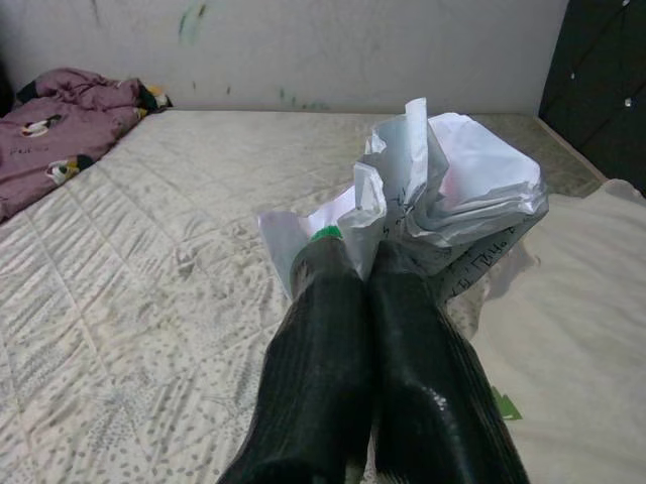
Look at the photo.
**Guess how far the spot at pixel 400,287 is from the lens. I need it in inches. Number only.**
2.8

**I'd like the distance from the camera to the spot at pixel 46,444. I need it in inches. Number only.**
17.6

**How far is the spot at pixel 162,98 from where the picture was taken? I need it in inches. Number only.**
54.0

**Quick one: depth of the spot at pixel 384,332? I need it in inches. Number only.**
2.6

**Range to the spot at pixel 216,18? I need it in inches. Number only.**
49.4

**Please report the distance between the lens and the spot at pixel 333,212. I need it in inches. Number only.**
4.9

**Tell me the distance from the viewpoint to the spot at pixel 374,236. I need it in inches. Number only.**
3.3

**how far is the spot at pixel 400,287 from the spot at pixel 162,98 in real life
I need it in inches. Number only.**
58.9

